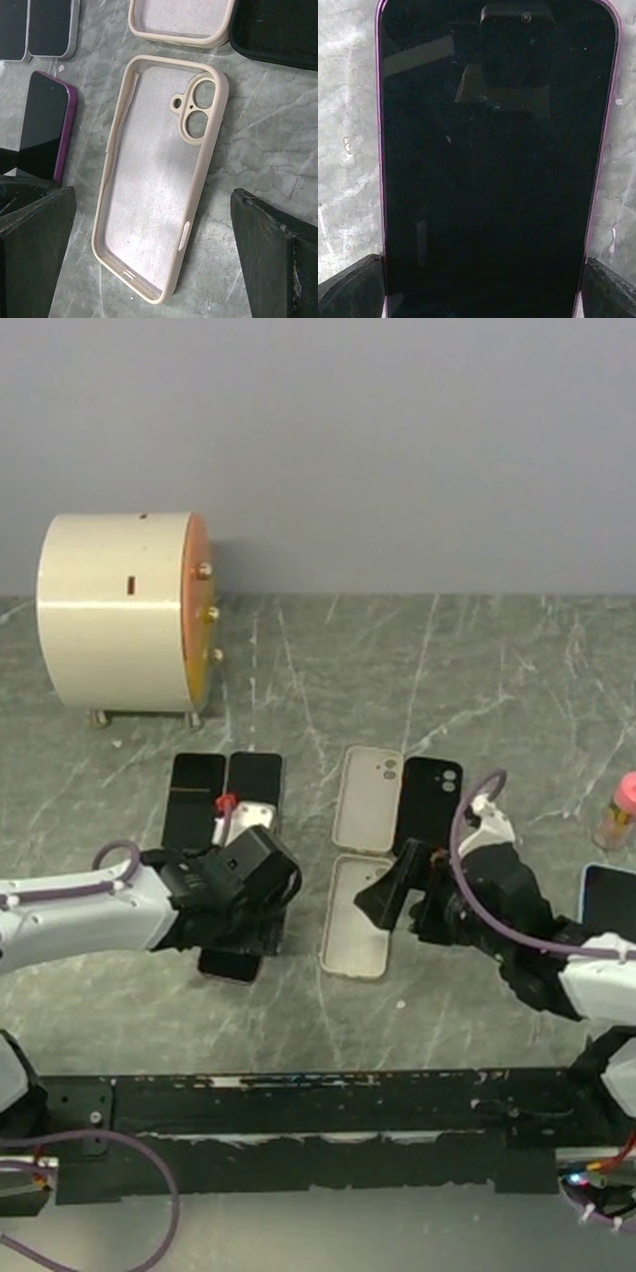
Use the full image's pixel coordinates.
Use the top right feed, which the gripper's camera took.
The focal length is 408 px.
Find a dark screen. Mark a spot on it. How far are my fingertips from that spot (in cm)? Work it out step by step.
Where the fingertips would meet: at (484, 263), depth ≈ 14.9 cm
Dark screen: at (499, 176), depth ≈ 13.7 cm
Forward = object depth − fingertip depth = 13.7 − 14.9 = -1.2 cm
Right of the fingertips ≈ 0.5 cm
Down from the fingertips ≈ -3.1 cm
Distance = √(forward² + right² + down²) = √((-1.2)² + 0.5² + (-3.1)²) = 3.4 cm
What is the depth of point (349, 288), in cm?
11.0
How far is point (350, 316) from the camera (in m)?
0.111
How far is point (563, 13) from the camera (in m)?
0.119
